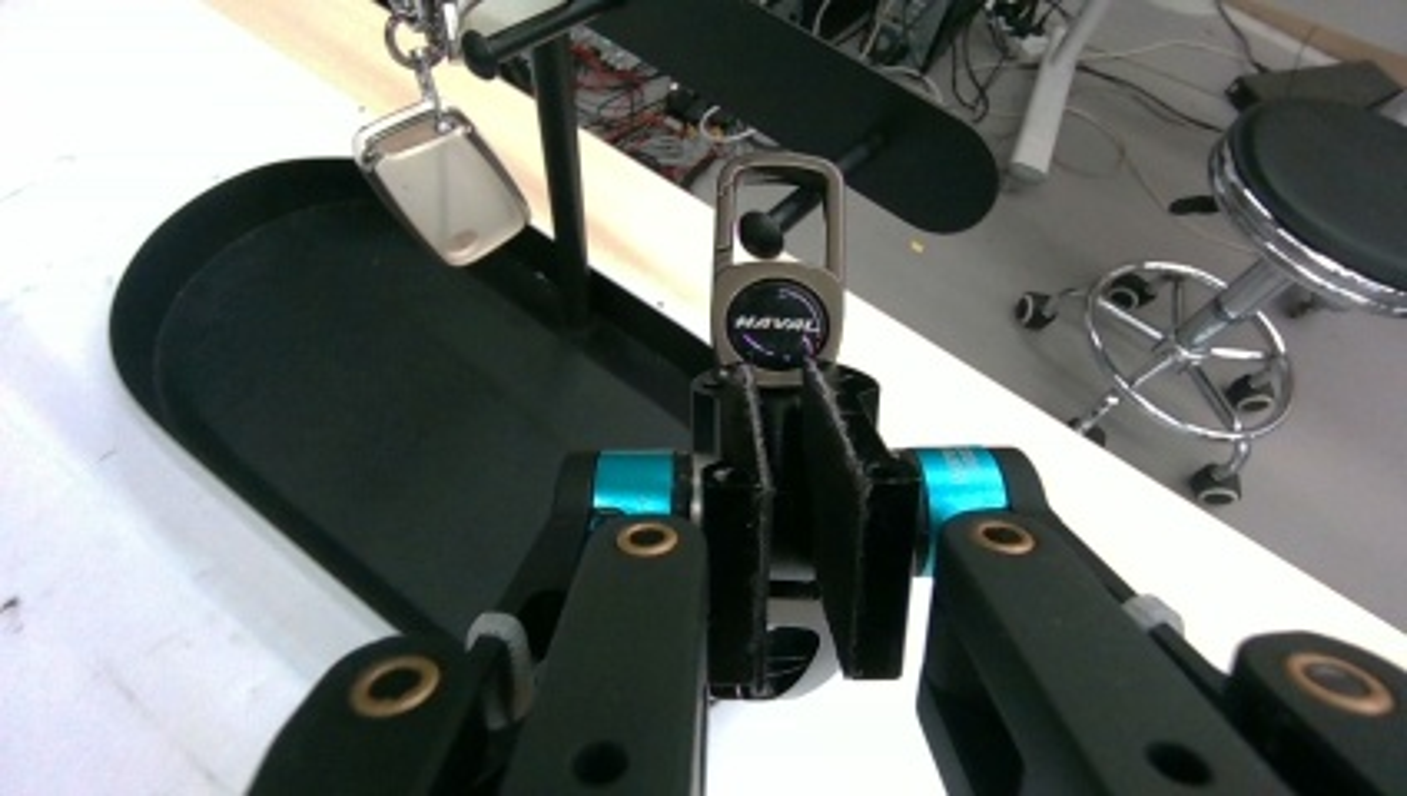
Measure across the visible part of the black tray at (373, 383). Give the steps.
Actual size ≈ 14.0 cm
Edge pixels: (269, 520), (484, 263)
Size in the image = √((484 − 269)² + (520 − 263)²) = 335 px
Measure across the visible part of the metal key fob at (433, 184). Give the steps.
Actual size ≈ 3.6 cm
Edge pixels: (396, 213), (484, 147)
Size in the image = √((484 − 396)² + (213 − 147)²) = 110 px
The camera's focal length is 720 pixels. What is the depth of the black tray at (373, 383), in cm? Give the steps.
Depth = focal length × actual size / size in the image = 720 × 14.0 / 335 = 30.1 cm
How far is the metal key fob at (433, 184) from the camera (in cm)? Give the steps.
Depth = focal length × actual size / size in the image = 720 × 3.6 / 110 = 23.6 cm
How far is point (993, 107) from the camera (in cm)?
149.3
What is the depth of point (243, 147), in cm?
35.5
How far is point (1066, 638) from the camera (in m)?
0.056
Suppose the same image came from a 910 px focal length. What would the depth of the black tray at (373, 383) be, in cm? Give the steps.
Depth = focal length × actual size / size in the image = 910 × 14.0 / 335 = 38.0 cm
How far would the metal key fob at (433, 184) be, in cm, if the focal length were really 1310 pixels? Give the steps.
Depth = focal length × actual size / size in the image = 1310 × 3.6 / 110 = 42.9 cm
